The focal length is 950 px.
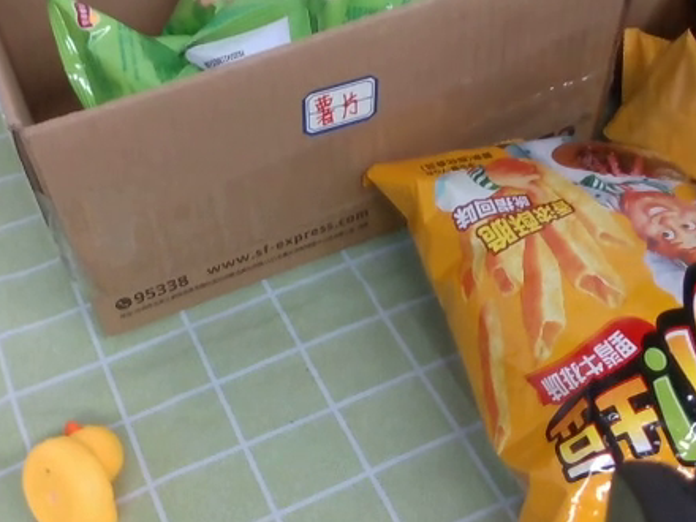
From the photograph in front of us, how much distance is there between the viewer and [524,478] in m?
0.392

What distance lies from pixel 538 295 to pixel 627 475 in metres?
0.304

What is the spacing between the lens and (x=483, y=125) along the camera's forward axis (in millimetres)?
509

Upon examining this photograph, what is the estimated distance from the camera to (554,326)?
0.400m

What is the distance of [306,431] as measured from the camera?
467 millimetres

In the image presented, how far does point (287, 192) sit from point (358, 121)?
5.1 centimetres

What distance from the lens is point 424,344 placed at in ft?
1.638

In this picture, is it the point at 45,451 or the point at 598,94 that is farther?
the point at 598,94

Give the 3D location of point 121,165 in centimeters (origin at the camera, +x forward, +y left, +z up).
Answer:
(41.7, 10.0, 4.2)

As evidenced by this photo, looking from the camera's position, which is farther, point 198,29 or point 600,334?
point 198,29

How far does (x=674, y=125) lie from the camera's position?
542 mm

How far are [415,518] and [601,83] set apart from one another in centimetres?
25.6

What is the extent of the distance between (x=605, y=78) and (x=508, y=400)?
0.696 feet

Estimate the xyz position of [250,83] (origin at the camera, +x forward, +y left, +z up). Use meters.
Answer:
(0.416, 0.042, 0.077)

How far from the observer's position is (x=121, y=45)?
49.6 cm

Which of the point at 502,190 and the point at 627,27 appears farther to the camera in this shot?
the point at 627,27

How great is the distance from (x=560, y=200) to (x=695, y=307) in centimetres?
7.6

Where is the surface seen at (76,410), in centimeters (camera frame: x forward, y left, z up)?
(47.8, 13.8, -7.6)

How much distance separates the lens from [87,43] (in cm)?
49.9

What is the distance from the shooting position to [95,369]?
495 mm

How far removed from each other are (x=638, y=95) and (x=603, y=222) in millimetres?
152
